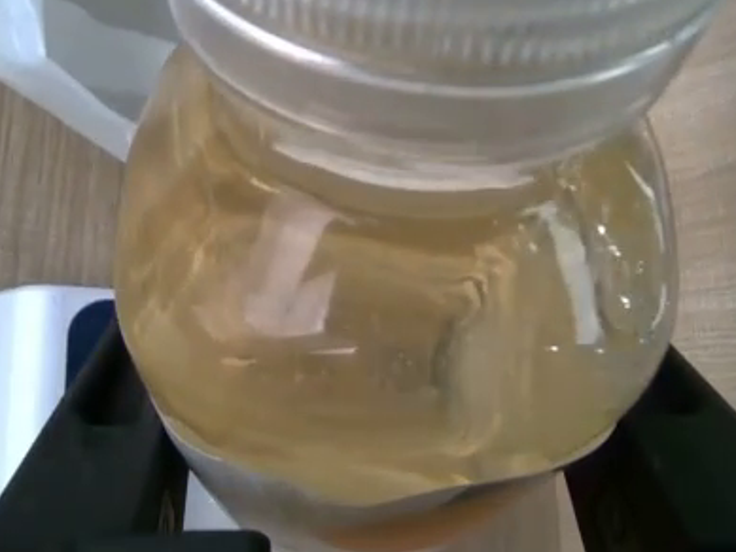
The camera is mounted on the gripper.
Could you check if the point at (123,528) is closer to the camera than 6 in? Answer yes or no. Yes
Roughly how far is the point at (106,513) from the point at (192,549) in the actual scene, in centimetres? About 1.2 cm, straight-line.
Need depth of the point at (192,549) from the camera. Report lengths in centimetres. 6.3 cm, roughly.
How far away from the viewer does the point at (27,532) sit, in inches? The depth is 2.5 in.
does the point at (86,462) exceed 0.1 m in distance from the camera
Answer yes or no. No
